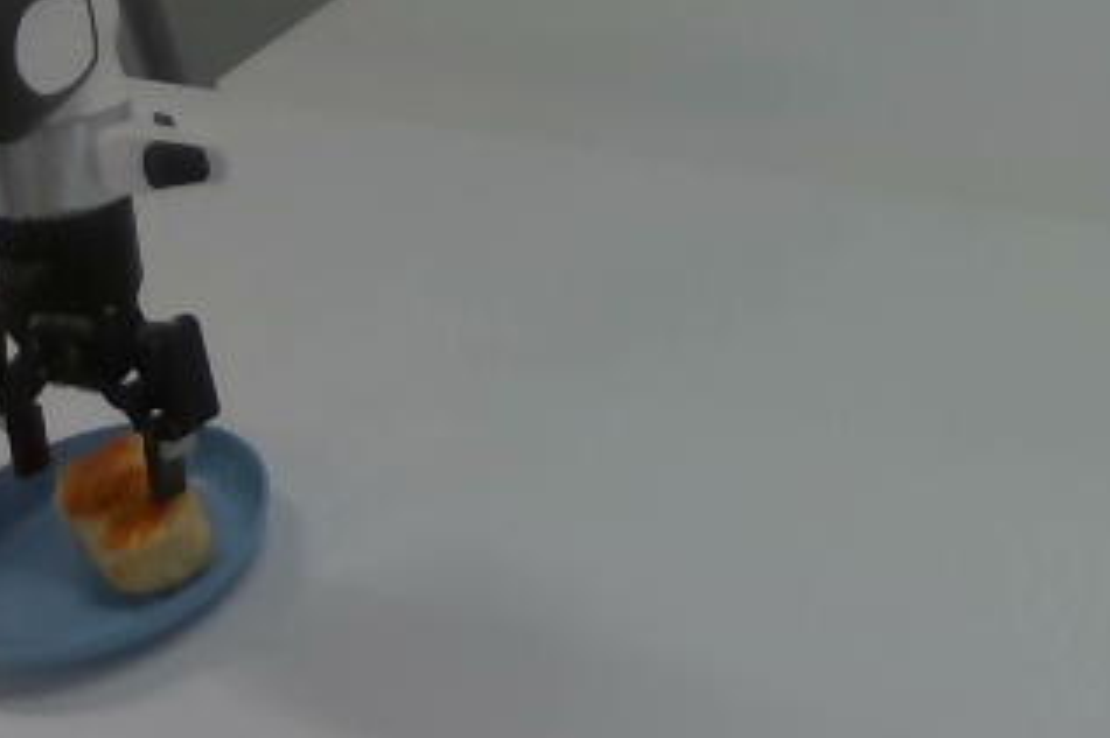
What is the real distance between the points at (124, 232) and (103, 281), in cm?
2.8
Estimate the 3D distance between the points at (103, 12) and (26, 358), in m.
0.200
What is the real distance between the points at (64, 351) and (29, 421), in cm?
8.0
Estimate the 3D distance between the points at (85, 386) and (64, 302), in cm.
6.1
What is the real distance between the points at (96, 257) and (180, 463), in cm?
12.4
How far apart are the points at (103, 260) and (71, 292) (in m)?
0.022
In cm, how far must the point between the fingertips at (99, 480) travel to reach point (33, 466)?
4.3
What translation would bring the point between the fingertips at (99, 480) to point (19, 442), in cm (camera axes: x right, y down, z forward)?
-4.4, -2.1, -0.1
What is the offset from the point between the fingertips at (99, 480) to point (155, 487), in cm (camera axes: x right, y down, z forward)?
4.1, 0.1, -3.0
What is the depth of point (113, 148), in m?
1.077
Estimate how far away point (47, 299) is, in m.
1.091
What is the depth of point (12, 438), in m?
1.170
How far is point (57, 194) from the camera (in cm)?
106.8
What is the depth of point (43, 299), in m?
1.091
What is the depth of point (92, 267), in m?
1.095
